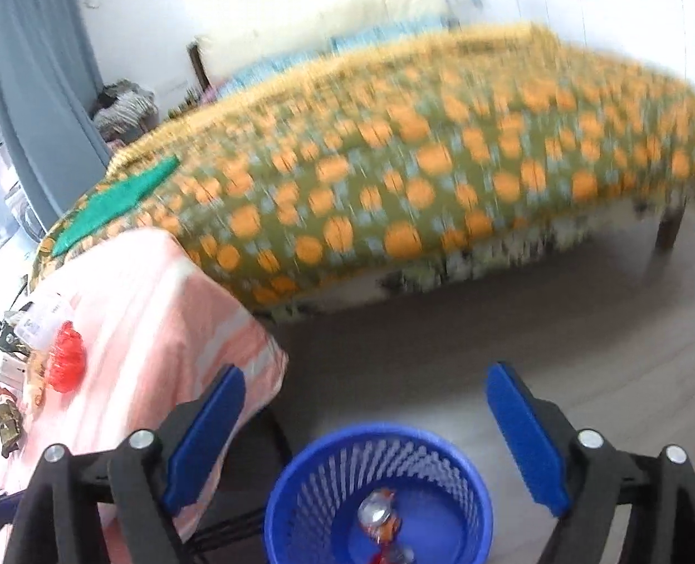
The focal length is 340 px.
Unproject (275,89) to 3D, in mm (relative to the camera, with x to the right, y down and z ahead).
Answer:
(-259, -677, 1053)

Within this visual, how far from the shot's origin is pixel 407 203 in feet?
1.525

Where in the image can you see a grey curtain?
(34, 58)

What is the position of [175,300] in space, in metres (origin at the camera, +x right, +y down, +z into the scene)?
(-0.184, 0.019, 0.333)

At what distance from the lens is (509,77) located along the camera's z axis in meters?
0.577

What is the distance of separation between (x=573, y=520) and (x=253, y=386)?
51.2 cm

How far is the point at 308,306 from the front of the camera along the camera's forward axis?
0.683 meters

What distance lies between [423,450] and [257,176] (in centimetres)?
47.4

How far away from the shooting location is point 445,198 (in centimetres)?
45.4

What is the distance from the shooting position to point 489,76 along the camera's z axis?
2.001ft

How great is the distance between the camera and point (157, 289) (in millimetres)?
347

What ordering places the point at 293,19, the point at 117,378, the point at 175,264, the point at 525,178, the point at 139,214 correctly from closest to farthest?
1. the point at 117,378
2. the point at 175,264
3. the point at 525,178
4. the point at 139,214
5. the point at 293,19

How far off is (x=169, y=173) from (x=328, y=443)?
683mm

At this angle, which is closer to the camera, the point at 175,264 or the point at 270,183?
the point at 175,264

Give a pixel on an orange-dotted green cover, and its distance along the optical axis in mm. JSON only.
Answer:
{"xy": [447, 180], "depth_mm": 457}

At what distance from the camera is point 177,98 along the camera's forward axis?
2.099 meters

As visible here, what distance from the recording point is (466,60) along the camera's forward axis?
803 millimetres

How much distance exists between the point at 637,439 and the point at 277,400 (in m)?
0.789

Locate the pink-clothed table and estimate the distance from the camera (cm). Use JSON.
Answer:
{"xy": [151, 313], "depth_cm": 31.4}
